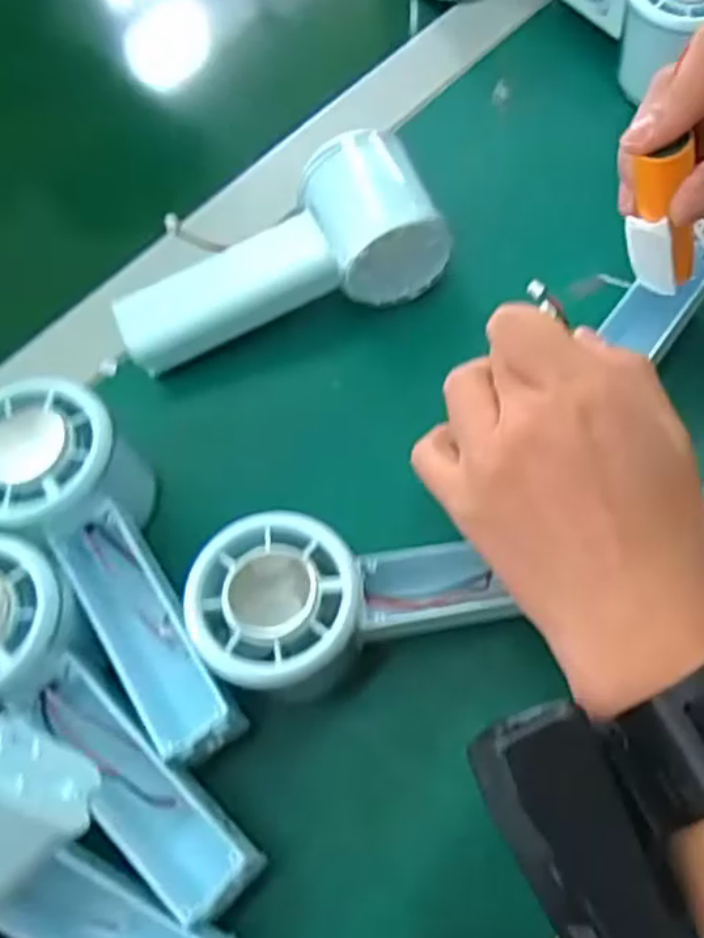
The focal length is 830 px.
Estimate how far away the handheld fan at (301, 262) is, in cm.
37.6
